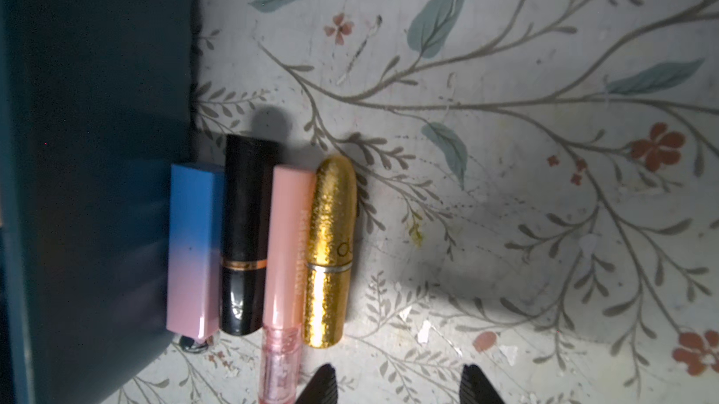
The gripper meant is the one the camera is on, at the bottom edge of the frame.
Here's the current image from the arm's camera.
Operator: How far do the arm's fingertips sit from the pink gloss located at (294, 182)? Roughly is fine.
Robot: Straight-line range from the fingertips to the pink gloss located at (294, 182): 78 mm.
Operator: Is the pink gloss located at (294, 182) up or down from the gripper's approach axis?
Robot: To aim directly at the pink gloss located at (294, 182), the end effector must shift, in its own frame, up.
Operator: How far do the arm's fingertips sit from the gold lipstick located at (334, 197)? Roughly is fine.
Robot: Straight-line range from the fingertips to the gold lipstick: 65 mm.
